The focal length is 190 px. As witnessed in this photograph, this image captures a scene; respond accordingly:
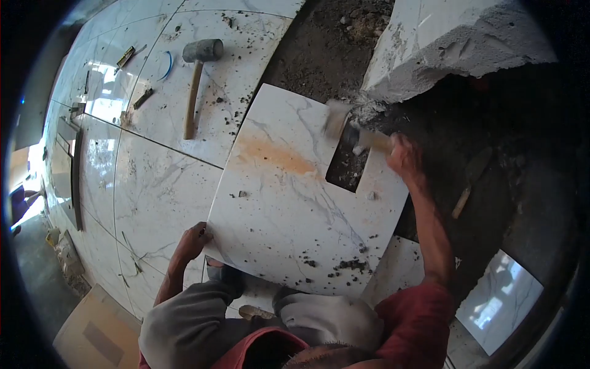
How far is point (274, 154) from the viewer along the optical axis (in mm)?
458

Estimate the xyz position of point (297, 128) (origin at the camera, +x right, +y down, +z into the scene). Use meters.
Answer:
(-0.006, -0.160, 0.456)

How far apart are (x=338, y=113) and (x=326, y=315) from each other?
383 millimetres

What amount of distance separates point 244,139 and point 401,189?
451 mm

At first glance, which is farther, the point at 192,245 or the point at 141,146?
the point at 141,146

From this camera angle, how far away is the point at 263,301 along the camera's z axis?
23.26 inches

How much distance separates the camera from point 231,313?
1.784 feet

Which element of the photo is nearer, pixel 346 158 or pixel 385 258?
pixel 346 158

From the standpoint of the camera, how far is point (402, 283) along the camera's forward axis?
0.594m

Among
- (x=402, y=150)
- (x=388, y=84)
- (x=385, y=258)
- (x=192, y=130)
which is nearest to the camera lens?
(x=388, y=84)

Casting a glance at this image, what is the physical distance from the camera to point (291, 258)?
482 mm

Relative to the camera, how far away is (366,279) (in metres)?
0.503

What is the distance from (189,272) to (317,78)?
0.762 m

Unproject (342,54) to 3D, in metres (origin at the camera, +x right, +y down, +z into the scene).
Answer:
(0.120, -0.394, 0.427)

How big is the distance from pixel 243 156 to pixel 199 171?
153mm

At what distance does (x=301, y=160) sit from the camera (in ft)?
1.519

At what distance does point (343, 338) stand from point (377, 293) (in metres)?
0.518

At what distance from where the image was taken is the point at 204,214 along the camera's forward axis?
516 millimetres

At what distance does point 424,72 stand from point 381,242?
44.5 centimetres

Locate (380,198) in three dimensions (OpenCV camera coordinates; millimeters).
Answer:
(221, 16, 485)

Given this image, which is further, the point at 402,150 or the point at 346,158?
the point at 346,158

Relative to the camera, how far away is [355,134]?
479 millimetres

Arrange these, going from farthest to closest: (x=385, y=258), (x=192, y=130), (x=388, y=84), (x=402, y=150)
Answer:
(x=385, y=258) > (x=192, y=130) > (x=402, y=150) > (x=388, y=84)
